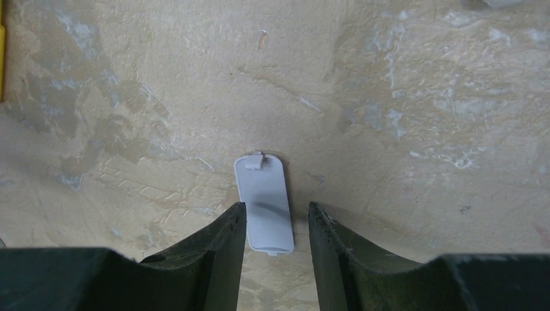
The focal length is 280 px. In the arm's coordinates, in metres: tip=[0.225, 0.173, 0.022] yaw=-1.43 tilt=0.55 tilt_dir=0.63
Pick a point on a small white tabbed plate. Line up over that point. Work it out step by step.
Small white tabbed plate: pixel (258, 168)
Spot straight below the gripper: (281, 201)
Offset right in the image ≈ -0.011 m
Offset up in the image ≈ 0.020 m
Image right, in the arm's axes = (cos(yaw), sin(yaw)) = (cos(-1.43), sin(-1.43)) = (0.140, -0.990)
Image up, in the arm's axes = (-sin(yaw), cos(yaw)) = (0.990, 0.140)
Move = offset right · image right + offset up · image up = -0.011 · (0.140, -0.990) + 0.020 · (0.990, 0.140) = (0.018, 0.014) m
New position = tip + move = (0.225, 0.173) + (0.018, 0.014) = (0.243, 0.187) m
Distance to move = √(0.018² + 0.014²) = 0.023 m
Already lined up (within 0.02 m)? 0.023 ≥ 0.02, so no
